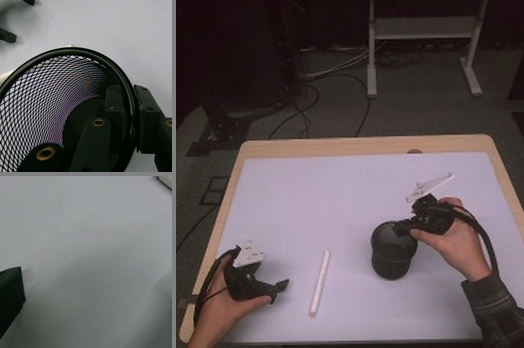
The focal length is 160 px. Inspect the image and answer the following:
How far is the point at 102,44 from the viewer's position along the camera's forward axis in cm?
25.1

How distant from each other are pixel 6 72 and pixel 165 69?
250 millimetres

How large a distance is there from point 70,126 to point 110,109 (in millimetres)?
117

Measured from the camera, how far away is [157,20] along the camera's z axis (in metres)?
0.24

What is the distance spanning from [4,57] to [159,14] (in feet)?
0.91

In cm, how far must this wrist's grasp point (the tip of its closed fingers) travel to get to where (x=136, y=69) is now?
12.0

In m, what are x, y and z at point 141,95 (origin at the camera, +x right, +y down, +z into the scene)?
(0.033, 0.006, 0.088)

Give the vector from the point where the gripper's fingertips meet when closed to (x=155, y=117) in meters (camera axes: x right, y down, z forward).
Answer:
(0.006, 0.008, -0.040)

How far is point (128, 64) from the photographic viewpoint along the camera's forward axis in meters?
0.22

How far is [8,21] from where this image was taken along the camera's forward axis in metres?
0.34

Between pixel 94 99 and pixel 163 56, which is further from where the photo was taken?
pixel 163 56

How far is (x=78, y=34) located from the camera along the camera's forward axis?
273 millimetres

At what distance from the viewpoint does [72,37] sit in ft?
0.90

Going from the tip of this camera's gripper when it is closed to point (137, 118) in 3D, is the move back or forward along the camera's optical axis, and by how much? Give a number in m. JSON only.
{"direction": "back", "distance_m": 0.025}

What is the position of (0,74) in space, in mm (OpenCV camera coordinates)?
(-140, -19, 283)

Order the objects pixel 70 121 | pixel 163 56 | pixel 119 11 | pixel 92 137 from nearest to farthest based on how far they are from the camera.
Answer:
pixel 92 137 → pixel 70 121 → pixel 163 56 → pixel 119 11

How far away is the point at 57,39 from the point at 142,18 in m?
0.15

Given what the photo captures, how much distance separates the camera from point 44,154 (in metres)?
0.06

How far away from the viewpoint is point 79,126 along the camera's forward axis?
0.588 feet

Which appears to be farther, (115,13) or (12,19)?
(12,19)

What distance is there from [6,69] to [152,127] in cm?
27.3

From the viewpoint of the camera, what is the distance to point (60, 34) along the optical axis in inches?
11.24

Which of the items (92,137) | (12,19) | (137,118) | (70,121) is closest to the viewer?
(92,137)

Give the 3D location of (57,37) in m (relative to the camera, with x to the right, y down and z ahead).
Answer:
(-0.048, -0.085, 0.283)

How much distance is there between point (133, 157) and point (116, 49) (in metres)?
0.15

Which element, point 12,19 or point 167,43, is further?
point 12,19

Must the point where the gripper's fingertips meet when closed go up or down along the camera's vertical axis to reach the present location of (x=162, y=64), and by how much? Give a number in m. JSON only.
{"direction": "up", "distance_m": 0.038}
